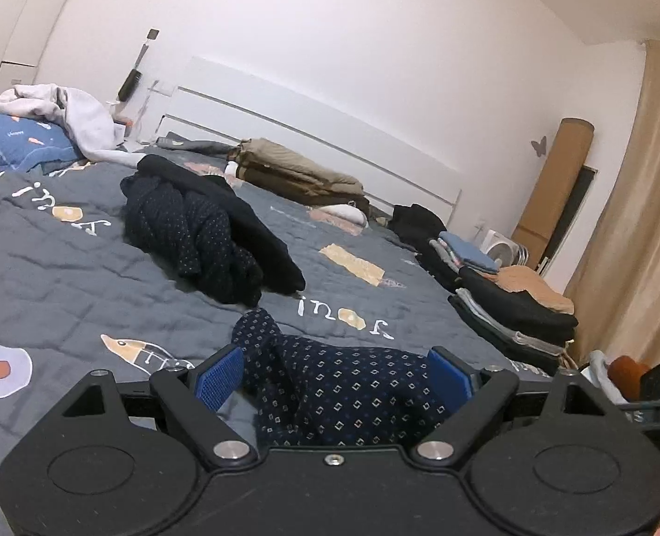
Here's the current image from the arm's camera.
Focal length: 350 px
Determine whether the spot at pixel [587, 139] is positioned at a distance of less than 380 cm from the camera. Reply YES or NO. YES
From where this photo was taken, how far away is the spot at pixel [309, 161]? approx. 151 cm
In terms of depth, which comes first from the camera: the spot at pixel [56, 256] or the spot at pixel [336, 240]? the spot at pixel [56, 256]
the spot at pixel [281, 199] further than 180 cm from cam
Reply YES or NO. NO
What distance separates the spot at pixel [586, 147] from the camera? approx. 161 cm
